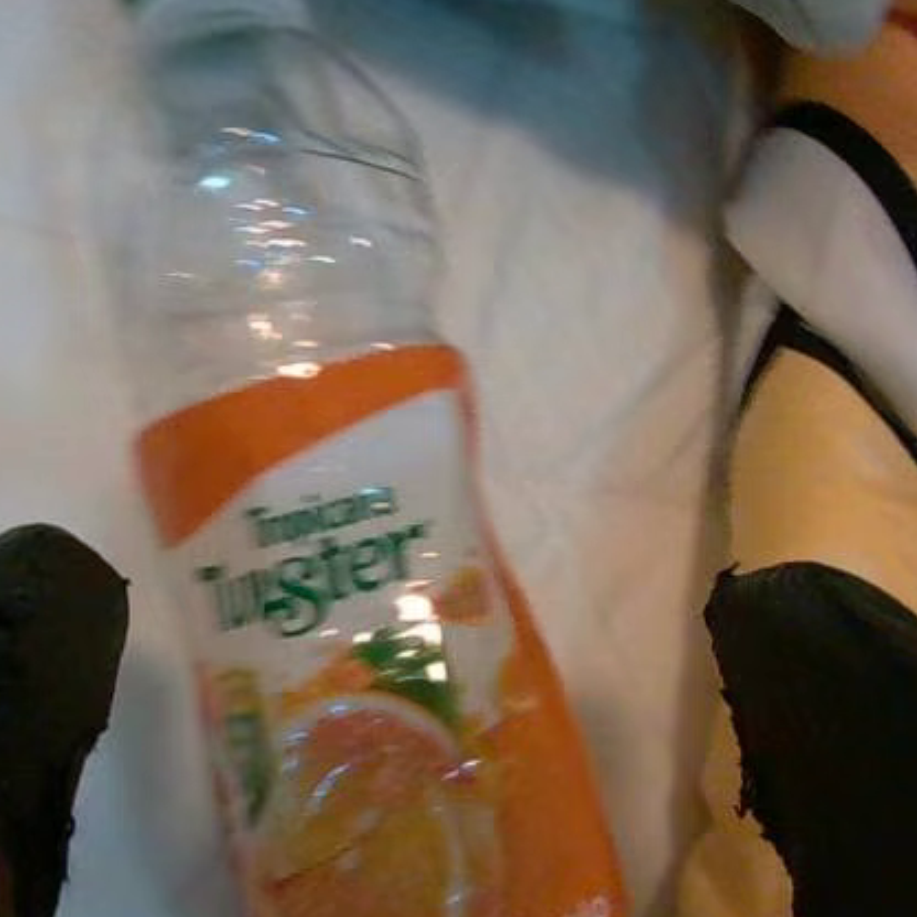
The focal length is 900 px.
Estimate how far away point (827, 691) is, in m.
0.080
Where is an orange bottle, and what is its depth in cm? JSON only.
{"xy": [428, 867], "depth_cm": 11.8}
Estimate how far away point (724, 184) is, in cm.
20.6
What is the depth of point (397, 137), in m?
0.177
